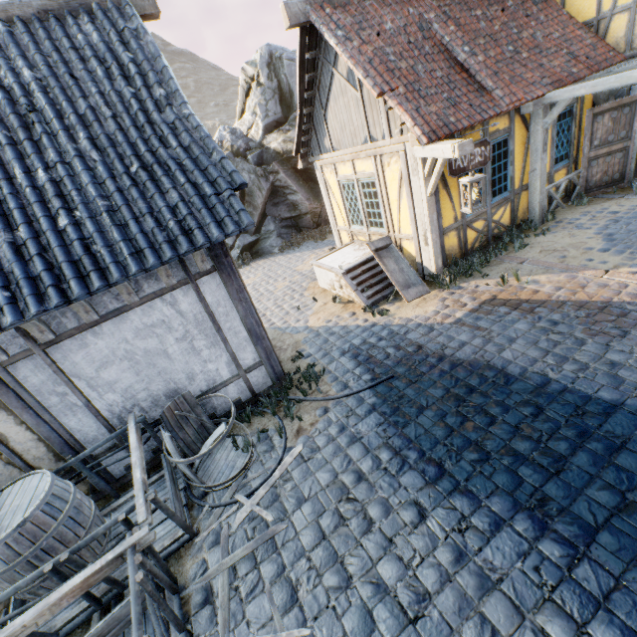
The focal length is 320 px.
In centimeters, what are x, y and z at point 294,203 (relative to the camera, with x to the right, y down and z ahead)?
(-105, -497, 1377)

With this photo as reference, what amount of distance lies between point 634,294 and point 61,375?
8.56 metres

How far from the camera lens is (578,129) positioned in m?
8.27

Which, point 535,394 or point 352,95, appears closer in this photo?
point 535,394

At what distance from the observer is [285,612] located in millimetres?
2986

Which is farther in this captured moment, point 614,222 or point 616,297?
point 614,222

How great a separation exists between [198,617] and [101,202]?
442cm

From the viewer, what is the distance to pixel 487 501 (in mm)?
3271

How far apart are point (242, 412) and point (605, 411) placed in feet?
16.3

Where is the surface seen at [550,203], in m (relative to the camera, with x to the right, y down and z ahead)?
(6.30, -3.12, 8.63)

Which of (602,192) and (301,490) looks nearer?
(301,490)

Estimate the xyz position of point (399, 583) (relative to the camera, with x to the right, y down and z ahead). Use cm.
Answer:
(74, 243, 292)

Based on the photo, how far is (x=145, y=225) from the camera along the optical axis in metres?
3.55

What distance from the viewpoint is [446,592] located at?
2.77 m

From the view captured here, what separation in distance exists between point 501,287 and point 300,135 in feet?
21.1

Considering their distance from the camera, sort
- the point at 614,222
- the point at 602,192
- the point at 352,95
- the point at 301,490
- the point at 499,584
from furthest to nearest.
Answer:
the point at 602,192
the point at 614,222
the point at 352,95
the point at 301,490
the point at 499,584

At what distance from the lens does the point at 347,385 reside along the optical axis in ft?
17.5

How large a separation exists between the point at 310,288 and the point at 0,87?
678 cm

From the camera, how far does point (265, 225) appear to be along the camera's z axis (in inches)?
547

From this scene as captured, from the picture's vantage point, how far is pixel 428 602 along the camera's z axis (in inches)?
108

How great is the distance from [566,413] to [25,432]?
22.2 ft

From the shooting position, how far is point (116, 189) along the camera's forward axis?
358 centimetres

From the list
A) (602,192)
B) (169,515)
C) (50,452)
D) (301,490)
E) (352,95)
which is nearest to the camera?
(169,515)
